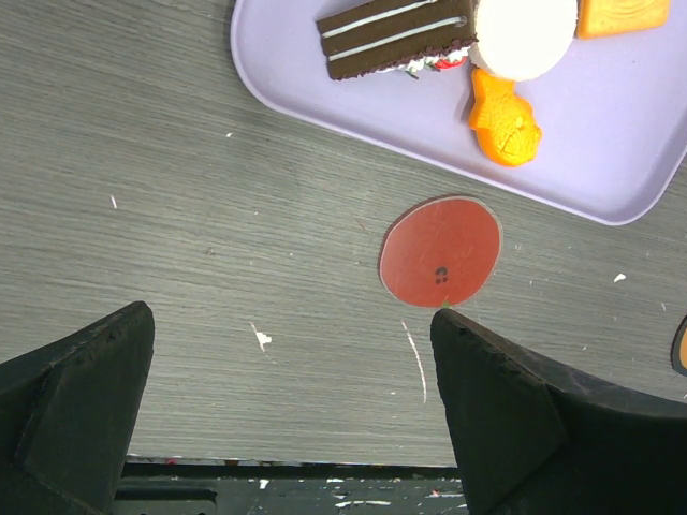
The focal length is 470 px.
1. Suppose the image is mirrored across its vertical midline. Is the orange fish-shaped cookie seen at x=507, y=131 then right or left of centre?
Left.
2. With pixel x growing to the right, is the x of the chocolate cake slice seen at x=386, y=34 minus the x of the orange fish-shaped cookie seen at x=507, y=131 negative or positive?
Negative.
